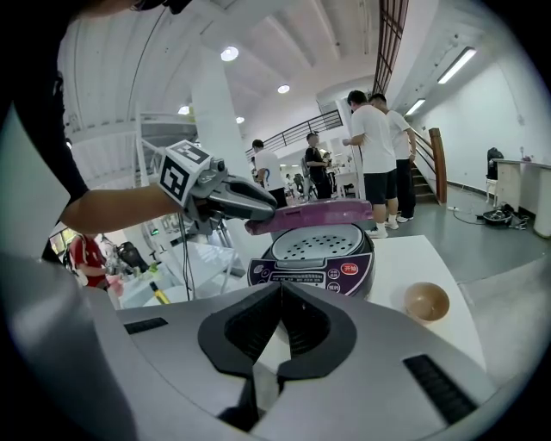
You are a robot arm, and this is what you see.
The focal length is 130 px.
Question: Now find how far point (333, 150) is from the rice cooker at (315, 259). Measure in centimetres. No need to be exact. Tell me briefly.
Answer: The distance is about 653 centimetres.

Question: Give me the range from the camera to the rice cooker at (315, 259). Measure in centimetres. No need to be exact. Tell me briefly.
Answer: Approximately 19 centimetres.

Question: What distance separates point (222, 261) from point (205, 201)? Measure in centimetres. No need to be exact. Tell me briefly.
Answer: I'd say 110 centimetres.

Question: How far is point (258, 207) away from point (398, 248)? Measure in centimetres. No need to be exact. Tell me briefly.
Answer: Straight line: 58 centimetres.

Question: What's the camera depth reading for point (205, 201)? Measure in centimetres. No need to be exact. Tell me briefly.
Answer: Estimated at 18 centimetres.

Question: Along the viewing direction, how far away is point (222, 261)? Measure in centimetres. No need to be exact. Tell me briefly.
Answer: Depth: 111 centimetres.

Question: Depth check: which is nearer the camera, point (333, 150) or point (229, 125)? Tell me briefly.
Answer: Point (229, 125) is nearer.

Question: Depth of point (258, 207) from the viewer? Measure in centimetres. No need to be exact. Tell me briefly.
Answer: 19 centimetres or so.

